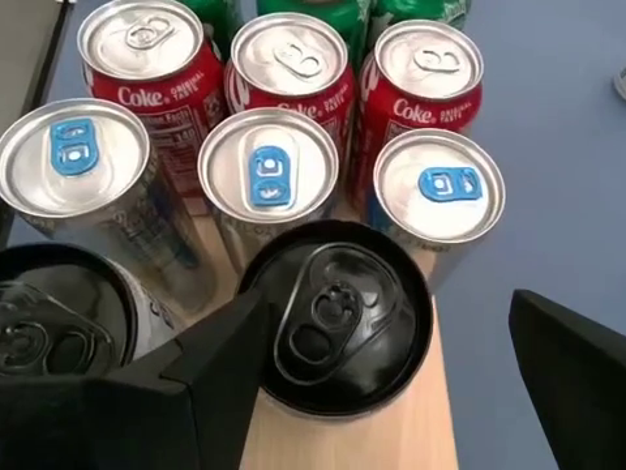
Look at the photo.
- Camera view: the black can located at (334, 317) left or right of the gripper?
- Left
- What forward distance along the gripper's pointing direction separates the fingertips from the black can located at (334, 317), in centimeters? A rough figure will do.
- About 1 centimeter
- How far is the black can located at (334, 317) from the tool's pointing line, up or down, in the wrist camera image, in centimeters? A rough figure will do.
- Down 1 centimeter
